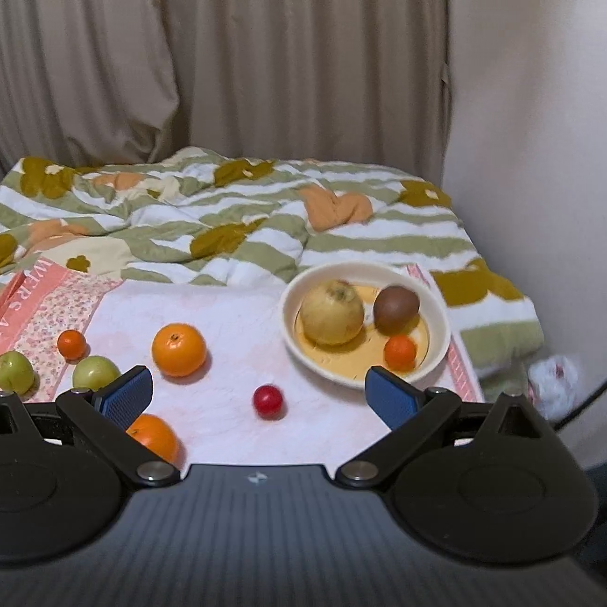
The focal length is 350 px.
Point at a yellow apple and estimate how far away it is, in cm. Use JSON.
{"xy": [331, 312], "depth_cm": 34.9}
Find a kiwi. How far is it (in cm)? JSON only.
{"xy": [396, 307], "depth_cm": 37.4}
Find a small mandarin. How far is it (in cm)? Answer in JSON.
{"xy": [400, 351], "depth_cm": 33.2}
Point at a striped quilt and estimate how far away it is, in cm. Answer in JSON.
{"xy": [204, 219], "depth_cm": 100.6}
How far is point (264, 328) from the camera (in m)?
0.413
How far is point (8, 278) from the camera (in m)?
0.810
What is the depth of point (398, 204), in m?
1.011
